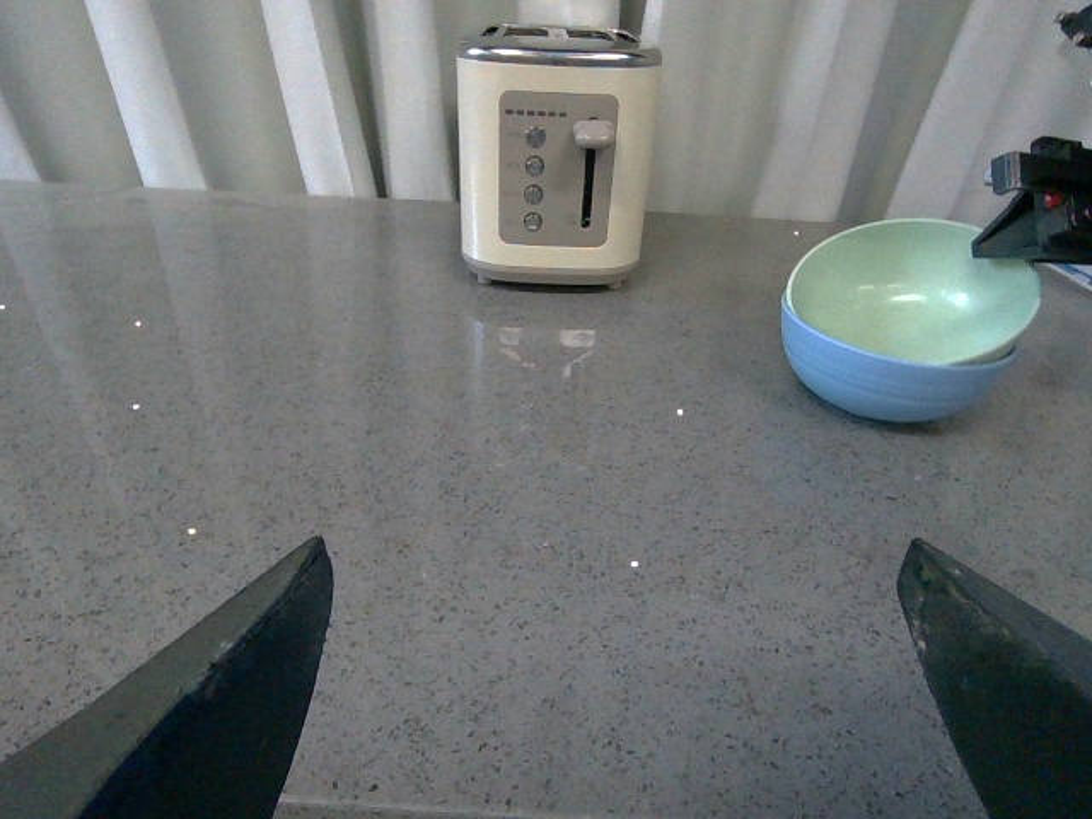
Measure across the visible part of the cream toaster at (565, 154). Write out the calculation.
True span ≈ 14.5 cm
Edge pixels: (459, 150), (651, 158)
Span in pixels = sqrt((651 - 459)^2 + (158 - 150)^2) = 192 px
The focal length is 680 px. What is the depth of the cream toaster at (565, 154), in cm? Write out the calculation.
Depth = focal length * true span / span in pixels = 680 * 14.5 / 192 = 51.4 cm
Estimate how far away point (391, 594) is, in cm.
28.8
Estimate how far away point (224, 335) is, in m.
0.486
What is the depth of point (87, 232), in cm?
65.6
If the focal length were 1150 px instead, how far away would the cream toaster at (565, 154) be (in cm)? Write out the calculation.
Depth = focal length * true span / span in pixels = 1150 * 14.5 / 192 = 86.8 cm
